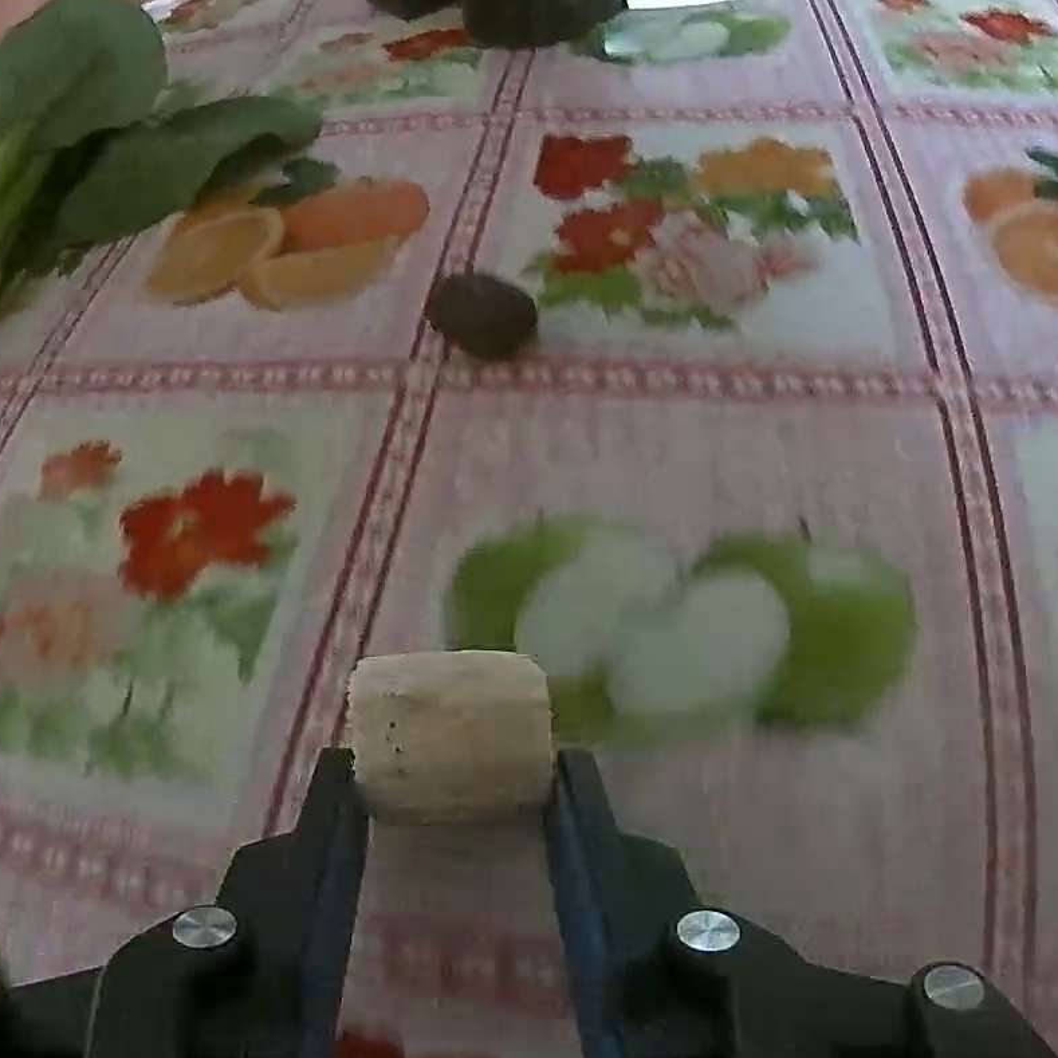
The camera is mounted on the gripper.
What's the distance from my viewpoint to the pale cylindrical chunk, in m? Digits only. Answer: 0.112
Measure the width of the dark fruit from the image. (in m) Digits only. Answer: 0.026
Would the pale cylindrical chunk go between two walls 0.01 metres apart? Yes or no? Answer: no
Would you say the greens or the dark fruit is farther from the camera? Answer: greens
